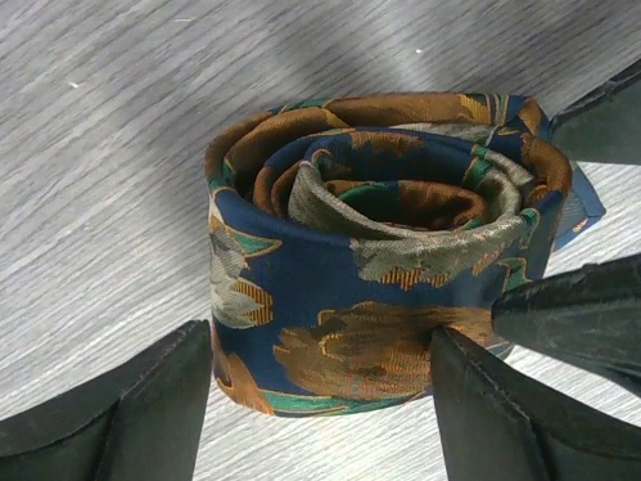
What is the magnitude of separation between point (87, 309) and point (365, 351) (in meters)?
0.102

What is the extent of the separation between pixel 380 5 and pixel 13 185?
0.117 metres

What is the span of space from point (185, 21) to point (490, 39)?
86 mm

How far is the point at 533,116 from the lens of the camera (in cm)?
16.5

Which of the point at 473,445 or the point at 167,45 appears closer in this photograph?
the point at 473,445

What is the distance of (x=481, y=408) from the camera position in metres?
0.095

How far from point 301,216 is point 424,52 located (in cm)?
7.0

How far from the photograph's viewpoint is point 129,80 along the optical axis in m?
0.154

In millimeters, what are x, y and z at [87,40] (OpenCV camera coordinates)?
(-61, -52, 148)

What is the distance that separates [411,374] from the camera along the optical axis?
140mm

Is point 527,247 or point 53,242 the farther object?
point 53,242

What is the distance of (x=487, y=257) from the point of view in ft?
0.395

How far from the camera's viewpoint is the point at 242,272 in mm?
124

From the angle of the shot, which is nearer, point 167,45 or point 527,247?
point 527,247

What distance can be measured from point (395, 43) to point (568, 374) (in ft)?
0.525

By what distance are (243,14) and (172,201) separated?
58mm

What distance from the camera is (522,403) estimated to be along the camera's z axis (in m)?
0.085

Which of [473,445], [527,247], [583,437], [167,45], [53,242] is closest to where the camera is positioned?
[583,437]

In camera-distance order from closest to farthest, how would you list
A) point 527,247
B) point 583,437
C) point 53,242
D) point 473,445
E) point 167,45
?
point 583,437
point 473,445
point 527,247
point 167,45
point 53,242

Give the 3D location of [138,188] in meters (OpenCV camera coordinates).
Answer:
(-0.055, -0.015, 0.168)

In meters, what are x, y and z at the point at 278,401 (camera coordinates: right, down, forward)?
(-0.011, 0.043, 0.145)

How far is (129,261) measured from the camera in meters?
0.179

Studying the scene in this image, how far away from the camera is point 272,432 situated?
223 mm
